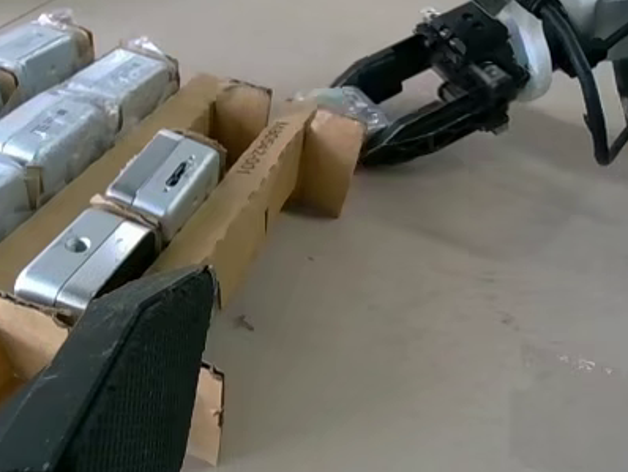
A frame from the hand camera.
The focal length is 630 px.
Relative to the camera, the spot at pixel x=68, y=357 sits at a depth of 3 in.
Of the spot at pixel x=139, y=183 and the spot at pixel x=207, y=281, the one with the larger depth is the spot at pixel x=139, y=183.
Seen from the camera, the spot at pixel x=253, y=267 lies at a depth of 10 in.
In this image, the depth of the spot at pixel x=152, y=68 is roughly 10 in.
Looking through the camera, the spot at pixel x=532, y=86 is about 12 in away.
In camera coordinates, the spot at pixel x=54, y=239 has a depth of 8 in.
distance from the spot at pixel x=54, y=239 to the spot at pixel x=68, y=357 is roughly 6 in
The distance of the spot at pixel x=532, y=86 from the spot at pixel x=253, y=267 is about 7 in.
